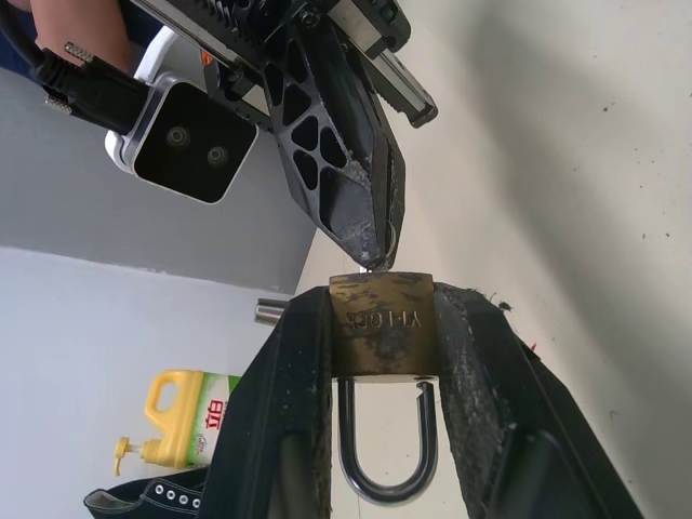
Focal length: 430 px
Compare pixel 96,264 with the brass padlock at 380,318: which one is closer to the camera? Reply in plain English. It looks like the brass padlock at 380,318 is nearer.
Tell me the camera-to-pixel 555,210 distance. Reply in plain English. Roughly 177 mm from the viewpoint.
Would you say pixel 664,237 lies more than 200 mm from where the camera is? No
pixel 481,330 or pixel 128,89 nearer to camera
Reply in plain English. It looks like pixel 481,330 is nearer.
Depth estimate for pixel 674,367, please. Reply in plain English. About 119 mm from the camera.
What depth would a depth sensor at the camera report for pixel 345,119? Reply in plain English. It's 111 mm away.
